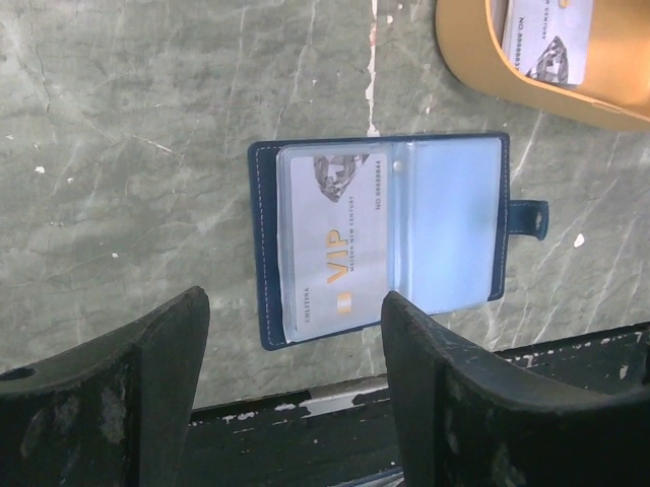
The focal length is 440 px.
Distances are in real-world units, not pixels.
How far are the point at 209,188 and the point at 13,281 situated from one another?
89 millimetres

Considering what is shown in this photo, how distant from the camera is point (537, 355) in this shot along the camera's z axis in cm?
31.4

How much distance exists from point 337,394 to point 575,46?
22.8 centimetres

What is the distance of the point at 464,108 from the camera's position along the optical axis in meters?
0.249

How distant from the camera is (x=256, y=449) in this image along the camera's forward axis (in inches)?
9.18

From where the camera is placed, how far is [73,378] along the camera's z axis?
0.072m

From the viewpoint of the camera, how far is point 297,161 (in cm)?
20.0

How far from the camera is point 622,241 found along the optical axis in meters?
0.330

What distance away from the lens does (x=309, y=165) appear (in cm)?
20.4

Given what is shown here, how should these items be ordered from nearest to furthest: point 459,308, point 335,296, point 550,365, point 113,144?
point 113,144, point 335,296, point 459,308, point 550,365

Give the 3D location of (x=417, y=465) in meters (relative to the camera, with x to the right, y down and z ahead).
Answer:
(0.021, 0.050, 0.098)

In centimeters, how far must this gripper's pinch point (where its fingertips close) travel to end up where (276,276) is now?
6.4

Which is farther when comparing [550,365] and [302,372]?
[550,365]

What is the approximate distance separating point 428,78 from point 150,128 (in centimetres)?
14.5

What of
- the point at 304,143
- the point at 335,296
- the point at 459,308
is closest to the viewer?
the point at 304,143

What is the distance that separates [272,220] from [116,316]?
0.271 feet

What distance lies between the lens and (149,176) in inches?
7.39

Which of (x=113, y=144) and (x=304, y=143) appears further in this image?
(x=304, y=143)

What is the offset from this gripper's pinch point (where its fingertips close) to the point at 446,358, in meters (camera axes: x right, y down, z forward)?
(0.035, 0.005, -0.061)

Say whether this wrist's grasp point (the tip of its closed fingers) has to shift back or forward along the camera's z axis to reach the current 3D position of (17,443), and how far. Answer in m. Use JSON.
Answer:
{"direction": "back", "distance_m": 0.097}

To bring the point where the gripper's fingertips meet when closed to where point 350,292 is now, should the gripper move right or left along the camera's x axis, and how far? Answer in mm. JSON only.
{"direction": "right", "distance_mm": 24}

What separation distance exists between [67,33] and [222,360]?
6.19 inches

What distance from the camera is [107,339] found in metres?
0.095

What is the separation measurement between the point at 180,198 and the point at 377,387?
0.157 meters

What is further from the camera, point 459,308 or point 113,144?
point 459,308

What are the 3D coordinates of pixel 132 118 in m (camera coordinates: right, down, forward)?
(-0.081, -0.053, 0.181)

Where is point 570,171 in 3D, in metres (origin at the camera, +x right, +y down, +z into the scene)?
(0.162, -0.047, 0.294)
